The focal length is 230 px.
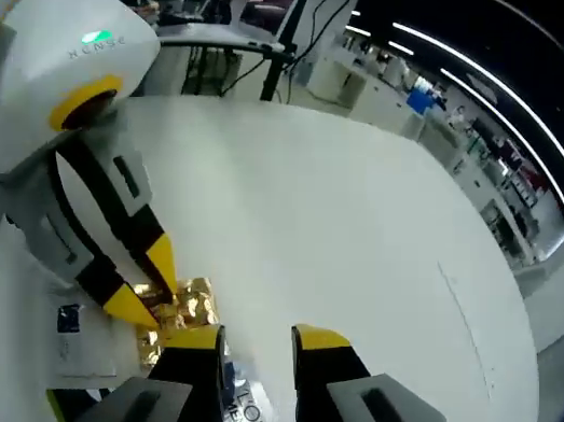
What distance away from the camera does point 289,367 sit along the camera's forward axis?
5.59 inches

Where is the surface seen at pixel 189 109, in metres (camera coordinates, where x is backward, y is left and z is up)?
(-0.348, 0.157, 0.182)

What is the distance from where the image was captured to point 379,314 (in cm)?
20.1

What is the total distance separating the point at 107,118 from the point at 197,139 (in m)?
0.212

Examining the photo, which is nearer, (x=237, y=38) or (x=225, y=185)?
(x=225, y=185)

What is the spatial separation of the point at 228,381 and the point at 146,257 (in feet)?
0.324

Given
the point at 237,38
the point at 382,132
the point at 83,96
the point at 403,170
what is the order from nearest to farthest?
the point at 83,96, the point at 237,38, the point at 403,170, the point at 382,132

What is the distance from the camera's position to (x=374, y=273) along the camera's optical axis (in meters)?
0.236

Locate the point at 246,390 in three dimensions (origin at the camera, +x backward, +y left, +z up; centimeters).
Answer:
(-11.8, 2.1, -12.1)

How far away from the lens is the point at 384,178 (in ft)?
1.351

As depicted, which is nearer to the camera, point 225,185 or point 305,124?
point 225,185

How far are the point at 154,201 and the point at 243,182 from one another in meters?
0.103

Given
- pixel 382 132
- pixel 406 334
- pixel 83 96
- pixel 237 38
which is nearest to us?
pixel 83 96

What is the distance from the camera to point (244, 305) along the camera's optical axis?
16.5 centimetres

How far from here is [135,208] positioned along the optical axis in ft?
0.369

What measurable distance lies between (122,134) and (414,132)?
2377mm

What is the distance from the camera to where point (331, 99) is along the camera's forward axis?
3056 millimetres

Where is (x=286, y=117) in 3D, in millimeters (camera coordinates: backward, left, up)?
(-439, -12, 190)

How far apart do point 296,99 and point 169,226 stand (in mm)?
2904

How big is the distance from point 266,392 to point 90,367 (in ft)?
0.423

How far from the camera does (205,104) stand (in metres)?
0.376

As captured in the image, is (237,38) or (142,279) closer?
(142,279)

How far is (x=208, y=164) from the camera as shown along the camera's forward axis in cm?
26.3
